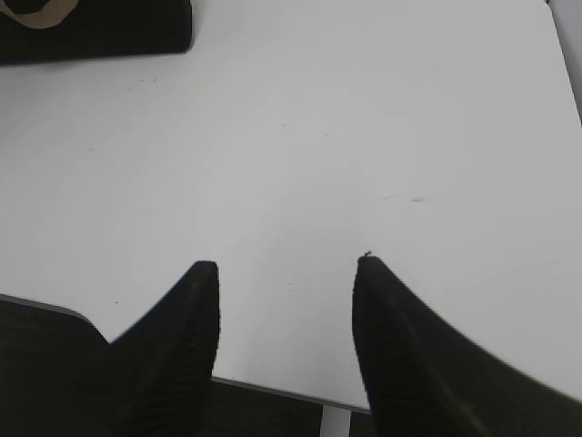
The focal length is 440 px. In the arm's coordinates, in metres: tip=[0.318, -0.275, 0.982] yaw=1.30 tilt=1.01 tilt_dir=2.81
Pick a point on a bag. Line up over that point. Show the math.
Bag: at (101, 31)
Where the gripper would land: (252, 415)
Error right in the image ≈ -0.158 m
Error up in the image ≈ 0.332 m
Image right, in the arm's axes = (cos(yaw), sin(yaw)) = (cos(1.30), sin(1.30)) = (0.267, 0.964)
Image up, in the arm's axes = (-sin(yaw), cos(yaw)) = (-0.964, 0.267)
Move = error right · image right + error up · image up = -0.158 · (0.267, 0.964) + 0.332 · (-0.964, 0.267) = (-0.362, -0.064) m
New position = tip + move = (0.318, -0.275) + (-0.362, -0.064) = (-0.044, -0.339) m
Length of the move = √((-0.362)² + (-0.064)²) = 0.368 m
Already lined up (within 0.02 m)? 0.368 ≥ 0.02, so no
